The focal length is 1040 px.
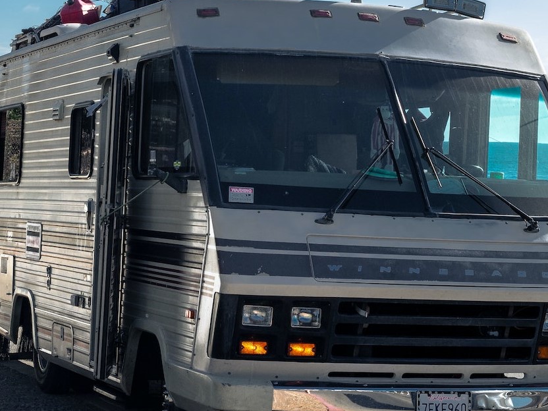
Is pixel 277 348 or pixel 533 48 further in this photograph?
pixel 533 48

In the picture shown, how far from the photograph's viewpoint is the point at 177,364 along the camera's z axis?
552 cm

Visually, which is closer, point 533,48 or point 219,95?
point 219,95

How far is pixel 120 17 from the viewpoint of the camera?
22.2 ft

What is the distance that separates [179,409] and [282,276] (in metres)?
1.05

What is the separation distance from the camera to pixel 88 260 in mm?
6778

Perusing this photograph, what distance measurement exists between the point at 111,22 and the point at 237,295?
2.59 metres

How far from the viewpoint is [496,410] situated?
5387mm

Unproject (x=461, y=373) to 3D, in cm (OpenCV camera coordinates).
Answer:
(99, 89, 550)

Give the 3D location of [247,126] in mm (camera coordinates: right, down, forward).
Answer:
(-144, -438, 5725)

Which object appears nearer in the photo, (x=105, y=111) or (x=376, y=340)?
(x=376, y=340)

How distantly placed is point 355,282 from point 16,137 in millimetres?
4373

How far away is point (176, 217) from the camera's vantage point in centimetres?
576

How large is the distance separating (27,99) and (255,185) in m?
3.56

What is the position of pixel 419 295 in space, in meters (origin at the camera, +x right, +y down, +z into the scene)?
(0.75, 0.46, 5.31)

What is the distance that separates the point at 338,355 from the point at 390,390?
31 cm

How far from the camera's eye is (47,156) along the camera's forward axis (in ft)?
25.7

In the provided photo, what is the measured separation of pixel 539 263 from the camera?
5625mm

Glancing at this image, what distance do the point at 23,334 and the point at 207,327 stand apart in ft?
12.2

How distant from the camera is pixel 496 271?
5.50 meters

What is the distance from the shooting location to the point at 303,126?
19.1ft

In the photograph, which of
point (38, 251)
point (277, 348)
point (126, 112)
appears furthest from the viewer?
point (38, 251)

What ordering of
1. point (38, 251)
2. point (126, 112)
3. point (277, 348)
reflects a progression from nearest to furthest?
point (277, 348)
point (126, 112)
point (38, 251)
